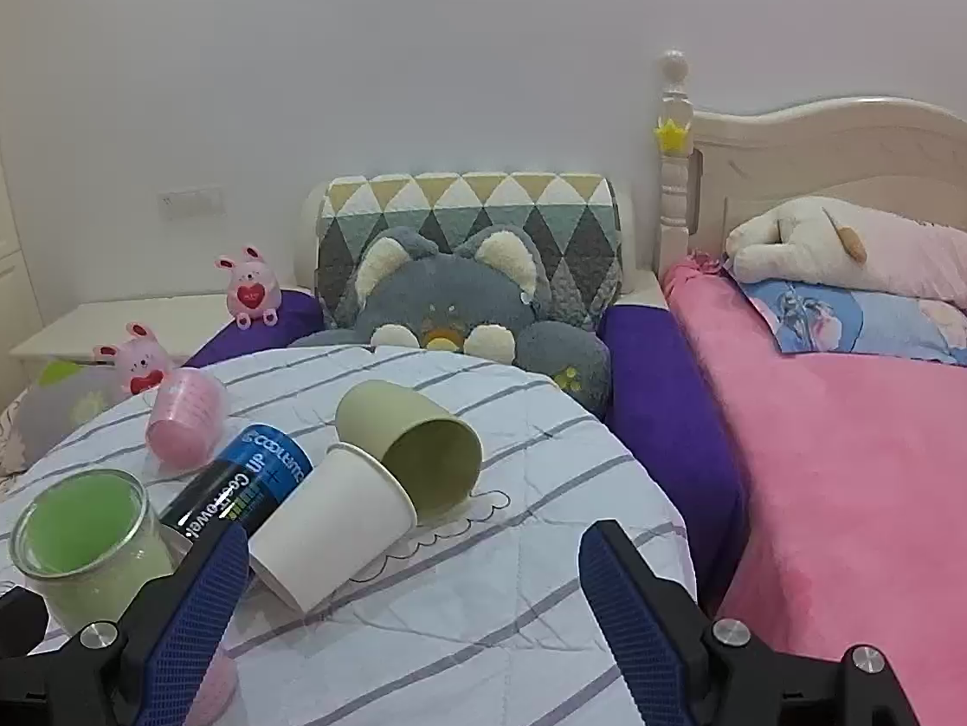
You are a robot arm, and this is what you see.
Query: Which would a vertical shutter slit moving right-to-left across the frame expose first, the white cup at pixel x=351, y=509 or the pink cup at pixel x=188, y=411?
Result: The white cup
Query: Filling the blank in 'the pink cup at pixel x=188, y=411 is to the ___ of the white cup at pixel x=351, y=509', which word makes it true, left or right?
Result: Left
